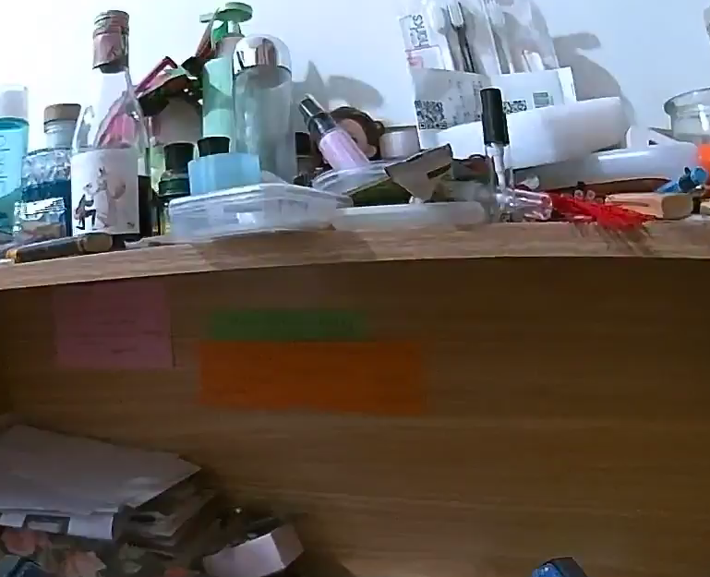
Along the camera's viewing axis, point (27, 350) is 55 cm out.
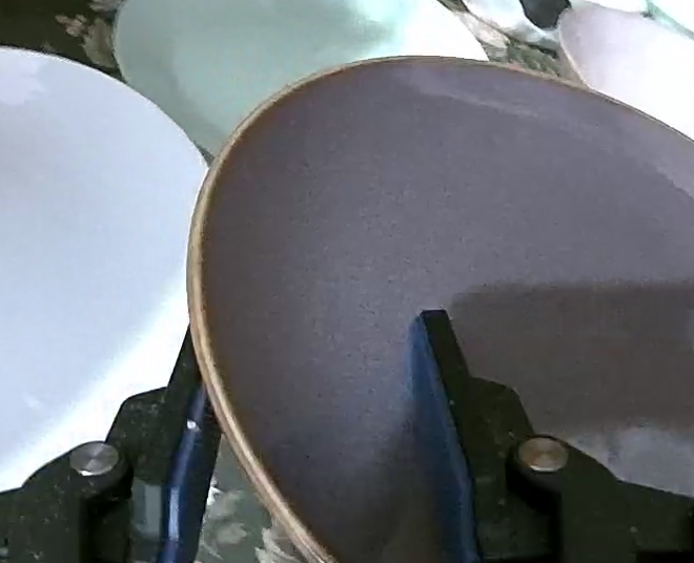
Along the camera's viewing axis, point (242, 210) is 13 cm out.
